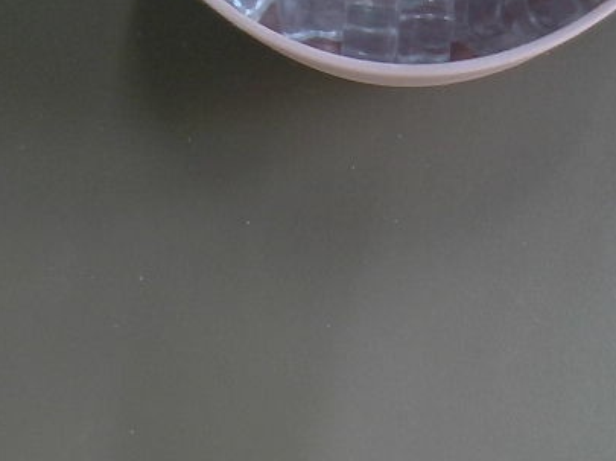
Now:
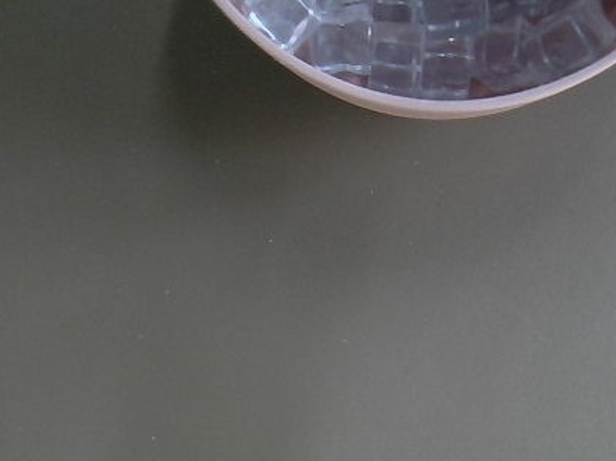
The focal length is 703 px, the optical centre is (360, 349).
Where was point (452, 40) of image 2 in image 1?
[431, 0]
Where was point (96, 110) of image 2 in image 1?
[60, 88]
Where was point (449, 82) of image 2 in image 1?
[429, 47]
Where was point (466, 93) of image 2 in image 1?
[447, 57]
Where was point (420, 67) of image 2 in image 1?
[396, 30]
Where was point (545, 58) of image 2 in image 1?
[531, 17]
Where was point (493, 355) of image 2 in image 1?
[485, 338]
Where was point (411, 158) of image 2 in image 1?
[394, 131]
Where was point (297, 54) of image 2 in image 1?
[263, 20]
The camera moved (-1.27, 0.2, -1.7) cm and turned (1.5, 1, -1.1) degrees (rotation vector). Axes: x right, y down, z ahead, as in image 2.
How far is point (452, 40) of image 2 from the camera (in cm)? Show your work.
In image 1: (431, 0)
Lens distortion: small
Corrected for the turn = (431, 0) rotated by (-1.5, -1, 1.1) degrees = (424, 24)
Shift in x = 424 - 452 = -28 px
Pixels from centre = 424 - 360 = 64 px
Depth = (focal length * move right - pixels from centre * move ahead) / shift = (703 * (-1.27) - 64 * (-1.7)) / (-28) = (-892.81 - (-108.8)) / (-28) = -784.01 / (-28) = 28.0 cm
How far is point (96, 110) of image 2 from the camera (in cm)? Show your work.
In image 1: (60, 88)
Lens distortion: small
Corrected for the turn = (60, 88) rotated by (-1.5, -1, 1.1) degrees = (53, 101)
Shift in x = 53 - 96 = -43 px
Pixels from centre = 53 - 360 = -307 px
Depth = (focal length * move right - pixels from centre * move ahead) / shift = (703 * (-1.27) - (-307) * (-1.7)) / (-43) = (-892.81 - 521.9) / (-43) = -1414.71 / (-43) = 32.9 cm
